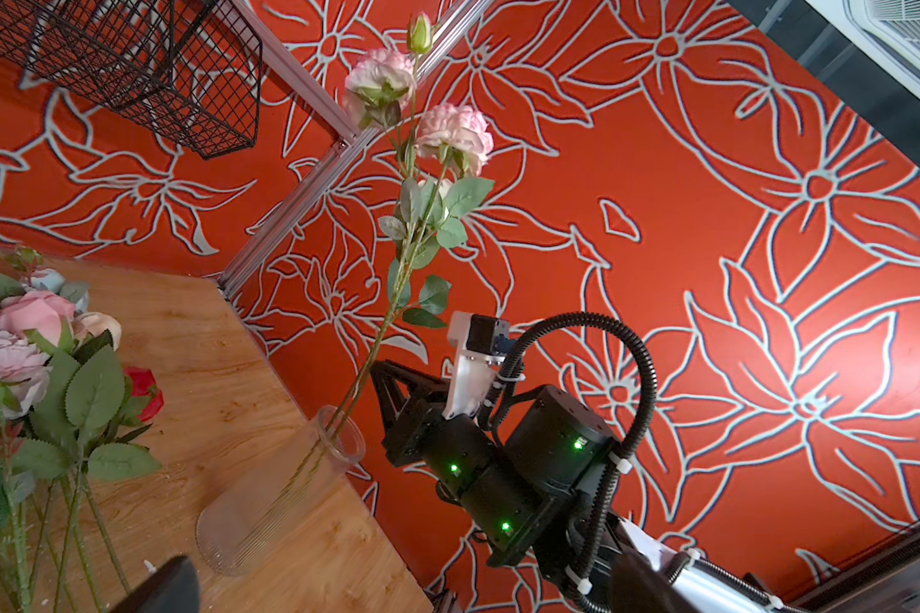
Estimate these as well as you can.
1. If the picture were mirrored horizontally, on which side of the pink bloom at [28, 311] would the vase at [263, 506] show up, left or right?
left
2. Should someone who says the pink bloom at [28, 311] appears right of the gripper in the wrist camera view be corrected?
yes
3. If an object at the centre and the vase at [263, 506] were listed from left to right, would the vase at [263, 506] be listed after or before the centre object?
before
